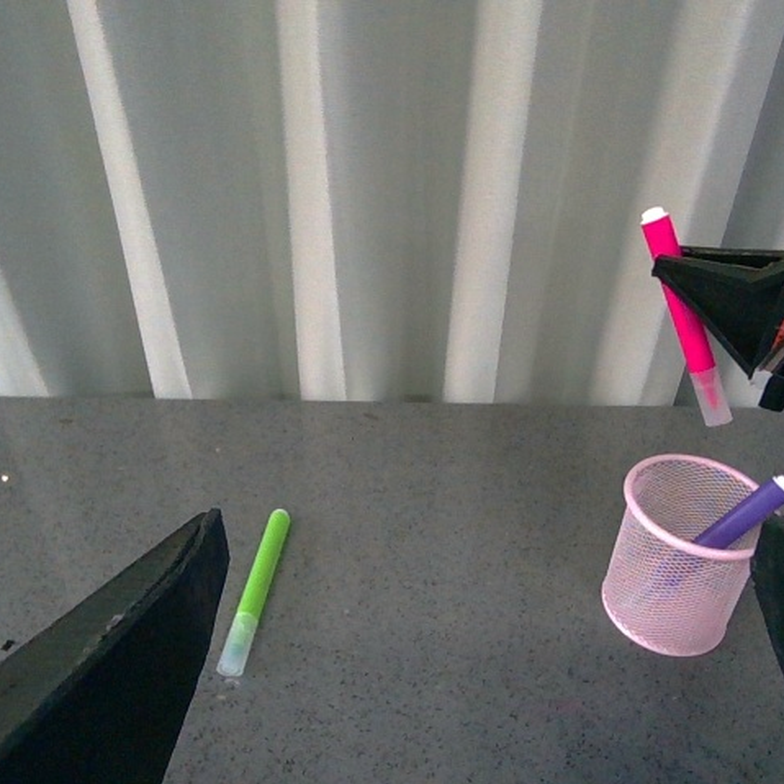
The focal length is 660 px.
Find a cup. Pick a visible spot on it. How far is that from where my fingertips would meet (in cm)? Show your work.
Where the fingertips would meet: at (482, 540), depth ≈ 10.2 cm
Cup: at (671, 590), depth ≈ 38.0 cm
Forward = object depth - fingertip depth = 38.0 - 10.2 = 27.8 cm
Right of the fingertips ≈ 13.5 cm
Down from the fingertips ≈ 8.8 cm
Distance = √(forward² + right² + down²) = √(27.8² + 13.5² + 8.8²) = 32.1 cm
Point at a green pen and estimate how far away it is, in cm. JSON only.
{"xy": [249, 612], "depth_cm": 41.0}
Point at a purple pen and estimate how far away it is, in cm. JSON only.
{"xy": [776, 491], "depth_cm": 36.8}
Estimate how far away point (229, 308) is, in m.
0.63
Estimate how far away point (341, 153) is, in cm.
51.8
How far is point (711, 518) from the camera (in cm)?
43.2
